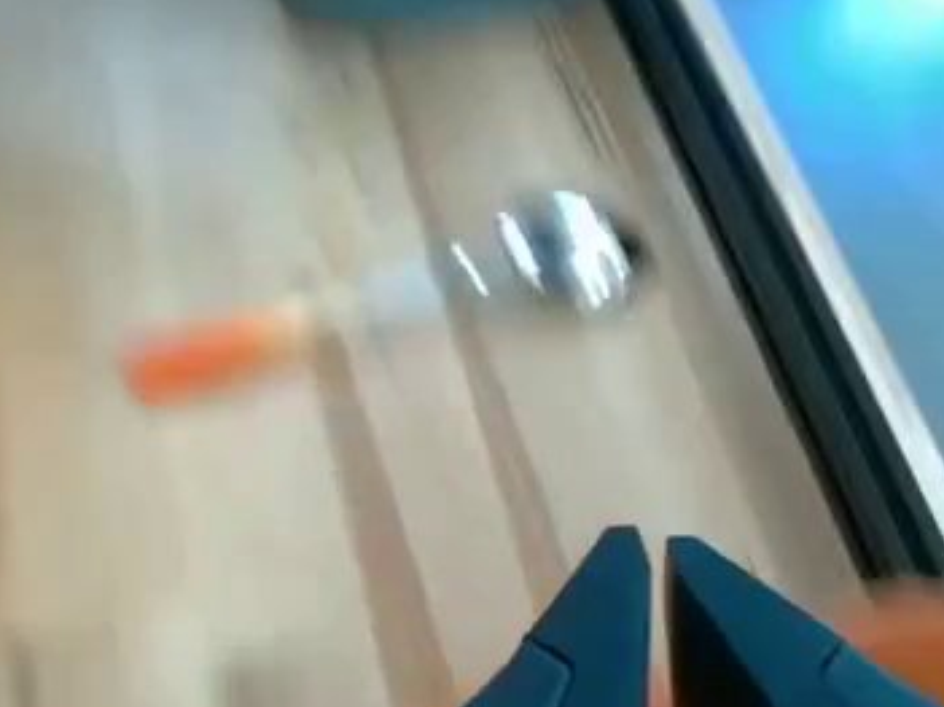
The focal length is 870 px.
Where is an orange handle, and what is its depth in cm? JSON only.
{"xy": [213, 353], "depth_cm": 26.1}
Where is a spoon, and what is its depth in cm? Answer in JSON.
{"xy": [555, 264], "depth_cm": 29.4}
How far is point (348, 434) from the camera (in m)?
0.260
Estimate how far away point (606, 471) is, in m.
0.266
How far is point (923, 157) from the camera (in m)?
1.502
